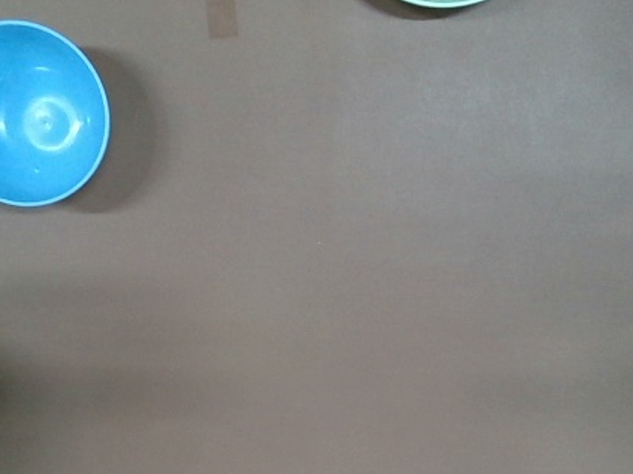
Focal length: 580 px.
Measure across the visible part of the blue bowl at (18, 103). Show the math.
Real span ~ 13.2 cm
Edges: (20, 21), (20, 205)
Span in pixels = 205 - 21 = 184 px
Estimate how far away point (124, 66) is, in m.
0.475
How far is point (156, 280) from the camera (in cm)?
51.5
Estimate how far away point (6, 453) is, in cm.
55.5
